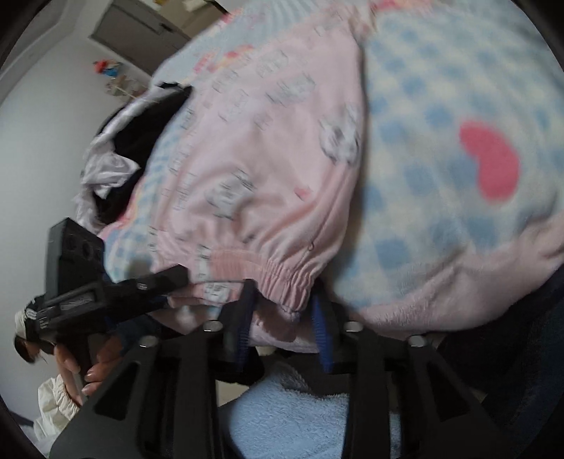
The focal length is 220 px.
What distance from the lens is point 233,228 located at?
14.2cm

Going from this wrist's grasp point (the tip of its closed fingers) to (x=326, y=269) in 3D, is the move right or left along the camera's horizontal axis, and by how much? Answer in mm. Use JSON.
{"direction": "right", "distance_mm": 23}

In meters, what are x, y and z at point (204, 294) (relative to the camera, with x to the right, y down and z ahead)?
(-0.056, 0.047, 0.148)

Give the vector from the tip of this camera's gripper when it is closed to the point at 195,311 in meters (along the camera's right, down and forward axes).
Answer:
(-0.075, 0.033, 0.038)

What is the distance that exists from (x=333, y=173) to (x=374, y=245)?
0.043 m

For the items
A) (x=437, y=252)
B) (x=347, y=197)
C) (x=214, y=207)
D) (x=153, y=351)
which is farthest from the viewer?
(x=214, y=207)

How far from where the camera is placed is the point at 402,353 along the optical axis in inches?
2.49

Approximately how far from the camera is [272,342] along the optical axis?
129mm

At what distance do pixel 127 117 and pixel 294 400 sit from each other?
528mm

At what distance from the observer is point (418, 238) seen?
86 millimetres

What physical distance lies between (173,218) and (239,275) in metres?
0.097

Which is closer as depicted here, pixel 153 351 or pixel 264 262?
pixel 153 351

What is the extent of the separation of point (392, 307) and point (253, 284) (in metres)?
0.075

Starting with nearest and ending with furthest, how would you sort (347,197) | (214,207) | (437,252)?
(437,252), (347,197), (214,207)

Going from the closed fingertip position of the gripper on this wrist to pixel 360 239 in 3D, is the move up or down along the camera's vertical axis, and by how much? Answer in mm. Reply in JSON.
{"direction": "up", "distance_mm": 32}

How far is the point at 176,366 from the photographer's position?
65 millimetres

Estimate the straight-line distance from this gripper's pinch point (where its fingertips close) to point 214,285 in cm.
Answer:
5.0

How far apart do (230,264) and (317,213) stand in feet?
0.213

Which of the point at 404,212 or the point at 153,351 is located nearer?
the point at 153,351

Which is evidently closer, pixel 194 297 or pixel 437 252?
pixel 437 252

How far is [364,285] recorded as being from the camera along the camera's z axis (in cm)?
9.9

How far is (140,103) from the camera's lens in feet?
1.026

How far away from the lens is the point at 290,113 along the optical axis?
0.480ft

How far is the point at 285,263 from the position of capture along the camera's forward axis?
0.111 metres

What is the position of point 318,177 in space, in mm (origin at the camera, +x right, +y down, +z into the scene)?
(21, -29, 117)

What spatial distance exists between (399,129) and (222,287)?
14.7 cm

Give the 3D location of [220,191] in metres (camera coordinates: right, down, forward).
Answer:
(-0.044, -0.028, 0.150)
